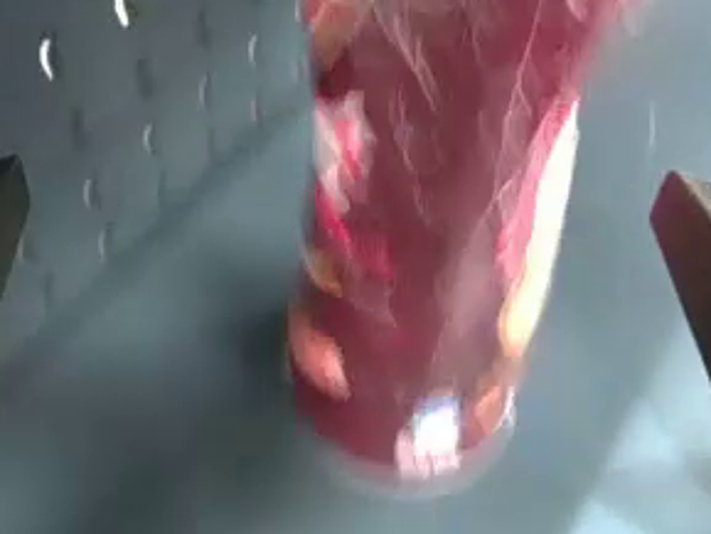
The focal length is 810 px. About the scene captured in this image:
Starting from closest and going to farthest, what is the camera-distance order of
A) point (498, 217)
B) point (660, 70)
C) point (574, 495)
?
point (498, 217) < point (574, 495) < point (660, 70)

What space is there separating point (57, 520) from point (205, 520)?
3.8cm

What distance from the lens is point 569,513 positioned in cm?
22.3

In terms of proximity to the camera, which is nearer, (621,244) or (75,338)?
(75,338)

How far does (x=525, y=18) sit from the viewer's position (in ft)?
0.359

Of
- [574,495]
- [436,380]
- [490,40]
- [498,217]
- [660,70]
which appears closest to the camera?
[490,40]

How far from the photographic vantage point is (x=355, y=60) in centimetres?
12.2

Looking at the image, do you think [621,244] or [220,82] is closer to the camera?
[220,82]

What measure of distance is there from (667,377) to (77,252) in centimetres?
17.6

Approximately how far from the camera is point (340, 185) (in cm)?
14.6

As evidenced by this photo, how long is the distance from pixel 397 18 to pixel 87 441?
0.151m

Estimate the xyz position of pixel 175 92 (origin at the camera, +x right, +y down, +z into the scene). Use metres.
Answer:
(-0.049, -0.047, 0.213)

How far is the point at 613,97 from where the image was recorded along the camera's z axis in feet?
1.064

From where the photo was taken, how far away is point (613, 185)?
11.61 inches

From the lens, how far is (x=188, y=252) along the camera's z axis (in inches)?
9.82

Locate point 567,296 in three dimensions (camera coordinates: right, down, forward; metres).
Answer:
(0.066, 0.009, 0.264)

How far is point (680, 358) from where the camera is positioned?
25.5cm

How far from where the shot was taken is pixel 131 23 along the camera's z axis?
184 millimetres

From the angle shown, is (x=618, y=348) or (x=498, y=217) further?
(x=618, y=348)

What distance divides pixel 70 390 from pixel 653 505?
162 millimetres

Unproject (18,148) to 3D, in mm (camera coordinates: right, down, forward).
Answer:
(-76, -27, 174)

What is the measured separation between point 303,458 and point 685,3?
0.272 metres
